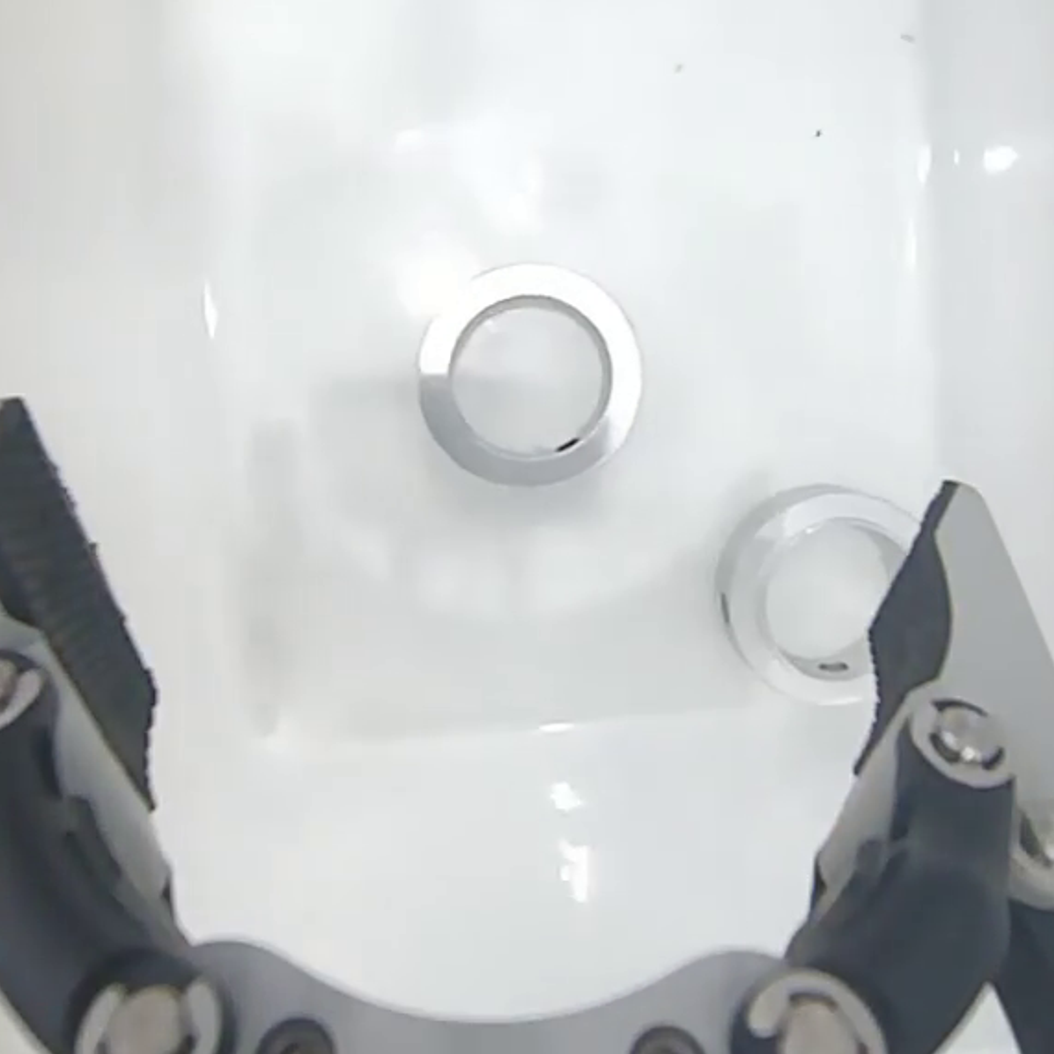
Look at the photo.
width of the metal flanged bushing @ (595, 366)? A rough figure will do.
5 centimetres
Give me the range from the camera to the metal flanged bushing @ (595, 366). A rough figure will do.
21 centimetres
